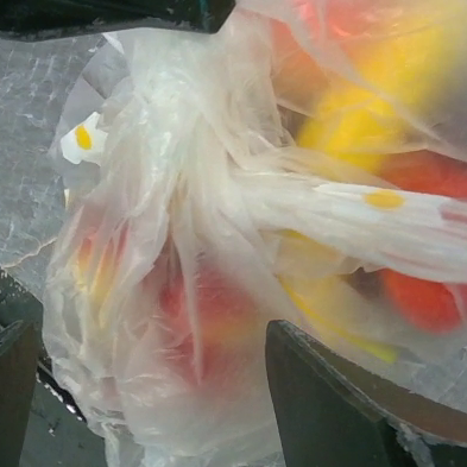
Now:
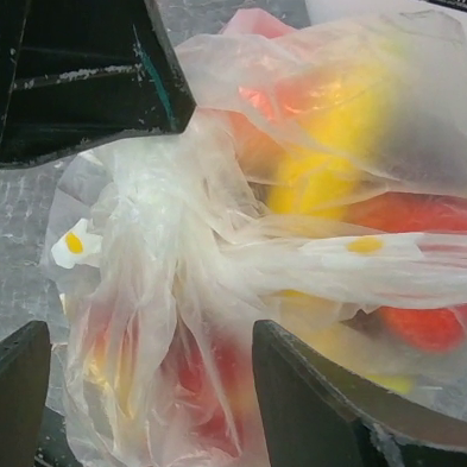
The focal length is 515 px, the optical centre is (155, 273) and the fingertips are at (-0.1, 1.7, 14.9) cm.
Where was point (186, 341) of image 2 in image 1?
[173, 262]
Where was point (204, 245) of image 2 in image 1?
[213, 164]
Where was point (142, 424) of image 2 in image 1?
[110, 335]
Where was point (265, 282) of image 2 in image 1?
[269, 217]
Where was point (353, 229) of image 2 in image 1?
[376, 182]
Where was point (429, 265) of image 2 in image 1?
[446, 235]
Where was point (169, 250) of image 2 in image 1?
[173, 162]
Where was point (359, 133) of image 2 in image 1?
[410, 75]
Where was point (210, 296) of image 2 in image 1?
[206, 221]
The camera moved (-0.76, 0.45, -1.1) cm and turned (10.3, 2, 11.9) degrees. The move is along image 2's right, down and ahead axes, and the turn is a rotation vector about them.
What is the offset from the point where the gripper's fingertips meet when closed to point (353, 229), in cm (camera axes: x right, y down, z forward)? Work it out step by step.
Same point in image 1: (376, 182)
Lens distortion: too large to triangulate
Estimated depth ≈ 18.2 cm
Right of the camera = (x - centre x) · depth / focal length = (353 - 155) · 18.2 / 515 = 7.0 cm
Down from the camera = (y - centre y) · depth / focal length = (229 - 273) · 18.2 / 515 = -1.6 cm
Offset = (right, down, depth) - fingertips = (7.0, -1.6, 18.2) - (-0.1, 1.7, 14.9) = (7.1, -3.3, 3.3) cm
Between the fingers? no
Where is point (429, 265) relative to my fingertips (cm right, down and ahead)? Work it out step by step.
Same point in image 1: (446, 235)
Lens distortion: too large to triangulate
Estimated depth ≈ 15.7 cm
Right of the camera = (x - centre x) · depth / focal length = (429 - 155) · 15.7 / 515 = 8.4 cm
Down from the camera = (y - centre y) · depth / focal length = (265 - 273) · 15.7 / 515 = -0.2 cm
Offset = (right, down, depth) - fingertips = (8.4, -0.2, 15.7) - (-0.1, 1.7, 14.9) = (8.5, -1.9, 0.8) cm
Between the fingers? no
